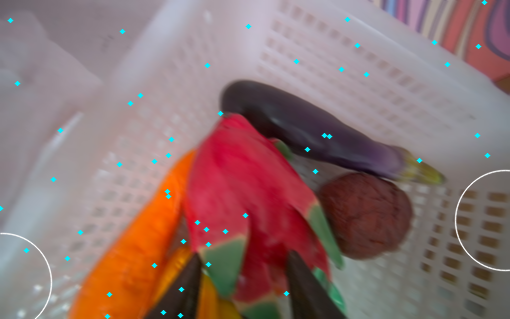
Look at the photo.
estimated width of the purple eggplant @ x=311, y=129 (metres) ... 0.035
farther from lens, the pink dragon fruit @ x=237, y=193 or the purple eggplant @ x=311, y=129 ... purple eggplant
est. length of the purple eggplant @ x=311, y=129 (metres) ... 0.181
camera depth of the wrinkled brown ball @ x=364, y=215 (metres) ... 0.135
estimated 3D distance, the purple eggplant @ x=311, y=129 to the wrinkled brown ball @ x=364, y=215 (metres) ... 0.073
